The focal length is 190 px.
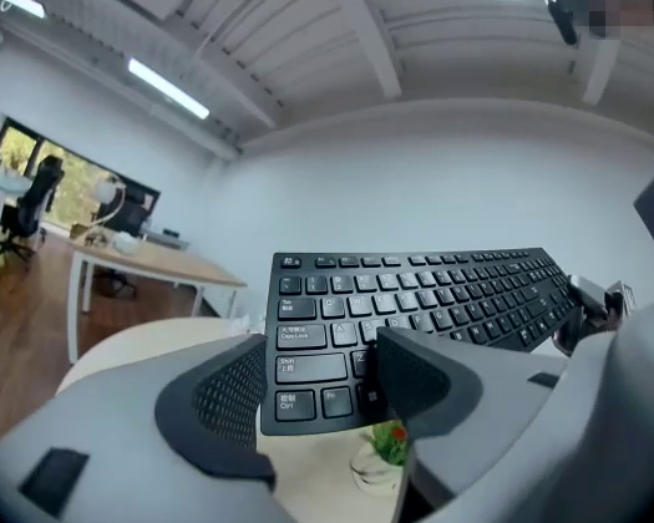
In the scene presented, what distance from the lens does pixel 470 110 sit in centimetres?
105.7

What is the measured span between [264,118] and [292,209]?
1587 mm

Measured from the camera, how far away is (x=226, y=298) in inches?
95.08

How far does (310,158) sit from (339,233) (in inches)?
40.97

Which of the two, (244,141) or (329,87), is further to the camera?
(244,141)

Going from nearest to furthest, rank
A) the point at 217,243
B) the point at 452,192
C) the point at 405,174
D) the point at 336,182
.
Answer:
1. the point at 452,192
2. the point at 405,174
3. the point at 336,182
4. the point at 217,243

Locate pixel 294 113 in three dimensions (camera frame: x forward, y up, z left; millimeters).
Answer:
(2132, 2044, 461)

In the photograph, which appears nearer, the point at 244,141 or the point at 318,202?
the point at 318,202

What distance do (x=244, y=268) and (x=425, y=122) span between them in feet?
8.048

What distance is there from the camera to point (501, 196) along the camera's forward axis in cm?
93.7

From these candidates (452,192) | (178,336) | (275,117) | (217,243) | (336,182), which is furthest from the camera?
(217,243)

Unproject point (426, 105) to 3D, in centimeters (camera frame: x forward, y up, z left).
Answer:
(120.8, 136.0, -89.2)

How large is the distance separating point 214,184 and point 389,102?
3.489m

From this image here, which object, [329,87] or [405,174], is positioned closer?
[405,174]

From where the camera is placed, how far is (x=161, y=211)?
2980 mm

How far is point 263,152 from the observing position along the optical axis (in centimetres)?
254.9

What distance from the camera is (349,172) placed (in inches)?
63.94

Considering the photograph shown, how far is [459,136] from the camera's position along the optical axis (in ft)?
3.661

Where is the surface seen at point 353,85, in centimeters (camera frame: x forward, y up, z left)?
(159.8, 200.3, -30.1)

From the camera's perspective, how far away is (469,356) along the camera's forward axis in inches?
2.18

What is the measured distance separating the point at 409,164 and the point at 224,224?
2644mm

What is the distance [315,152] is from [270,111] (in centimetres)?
113.7

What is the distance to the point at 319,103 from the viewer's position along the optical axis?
1.893 meters
